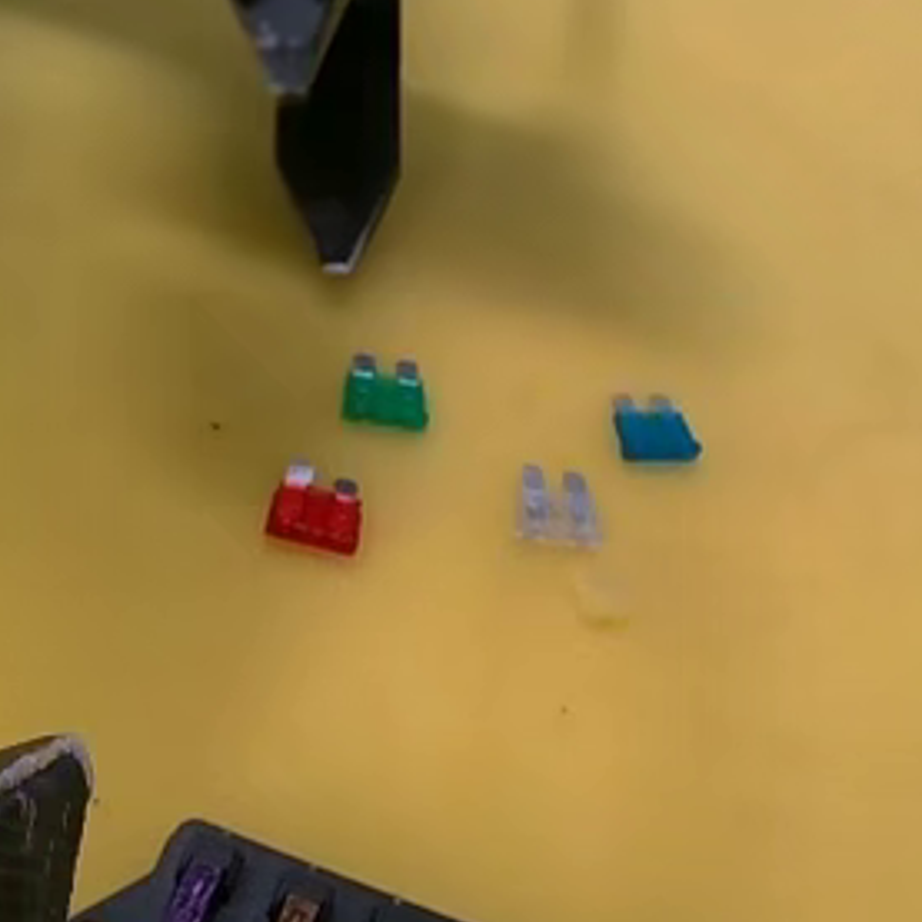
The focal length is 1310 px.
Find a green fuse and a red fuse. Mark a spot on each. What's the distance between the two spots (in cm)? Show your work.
Green fuse: at (391, 401), depth: about 26.9 cm
Red fuse: at (324, 517), depth: about 25.1 cm
Gap across the image: about 2.9 cm
Depth gap = 26.9 - 25.1 = 1.8 cm
Distance = sqrt(gap across the image^2 + depth gap^2) = sqrt(2.9^2 + 1.8^2) = 3.4 cm
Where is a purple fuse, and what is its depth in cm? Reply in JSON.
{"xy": [198, 890], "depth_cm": 18.6}
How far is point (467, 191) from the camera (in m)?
0.309
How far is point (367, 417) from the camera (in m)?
0.269
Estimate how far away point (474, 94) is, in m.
0.325
